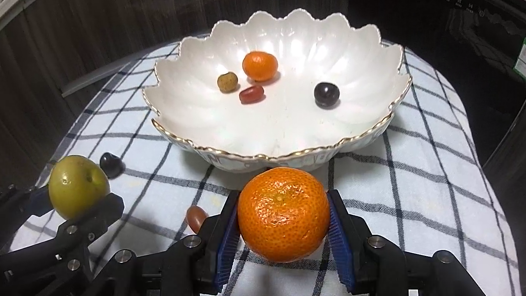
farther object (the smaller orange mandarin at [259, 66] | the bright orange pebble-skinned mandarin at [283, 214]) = smaller orange mandarin
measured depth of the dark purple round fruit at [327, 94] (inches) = 10.2
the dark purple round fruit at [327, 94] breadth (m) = 0.028
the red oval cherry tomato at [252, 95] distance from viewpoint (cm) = 27.8
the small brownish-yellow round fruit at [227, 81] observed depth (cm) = 29.3
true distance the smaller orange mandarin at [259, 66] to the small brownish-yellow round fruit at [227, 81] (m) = 0.045
